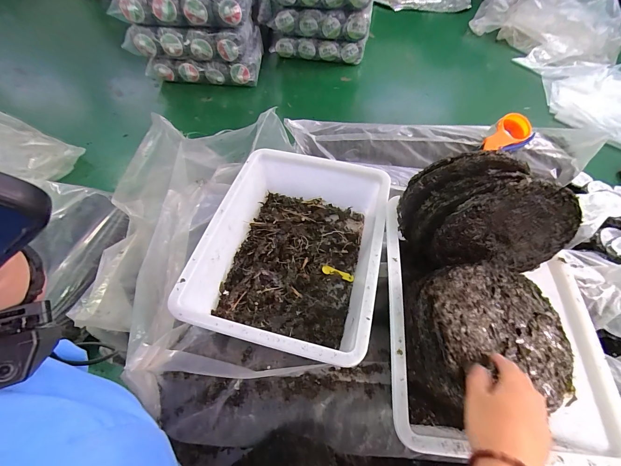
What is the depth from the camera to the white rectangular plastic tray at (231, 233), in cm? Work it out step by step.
Opposite edges: (170, 292), (369, 342)
Physical size across the view ≈ 36.3 cm
Apparent size = √((369 - 170)² + (342 - 292)²) = 205 px
Focal length ≈ 290 px
Distance = focal length × physical size / apparent size = 290 × 36.3 / 205 = 51.4 cm
